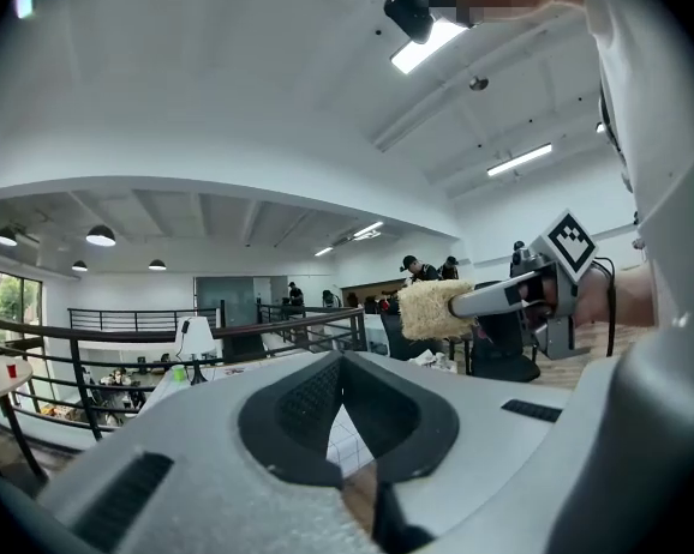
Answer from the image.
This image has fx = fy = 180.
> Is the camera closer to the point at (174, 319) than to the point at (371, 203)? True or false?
False.
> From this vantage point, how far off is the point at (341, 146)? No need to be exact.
Approx. 211 centimetres.
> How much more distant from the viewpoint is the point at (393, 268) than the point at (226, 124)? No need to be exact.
Approx. 418 centimetres.
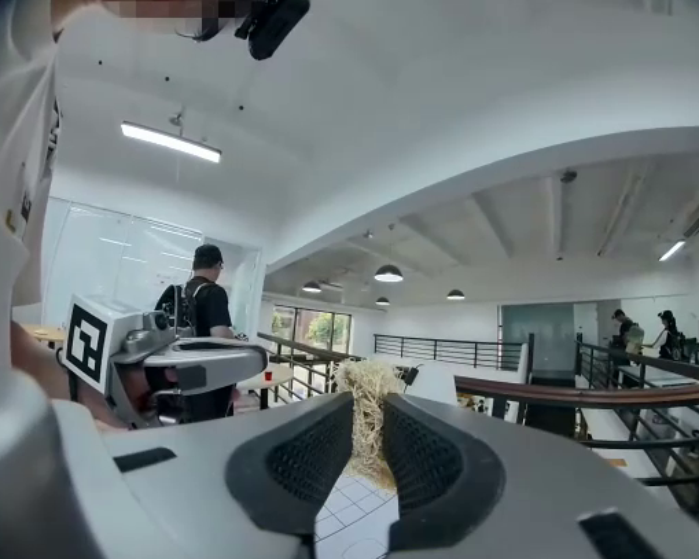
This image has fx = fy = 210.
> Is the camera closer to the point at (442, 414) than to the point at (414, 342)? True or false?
True.
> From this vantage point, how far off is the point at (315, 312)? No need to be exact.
Approx. 648 centimetres.
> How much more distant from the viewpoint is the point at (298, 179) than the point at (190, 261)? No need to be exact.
Approx. 59 centimetres.
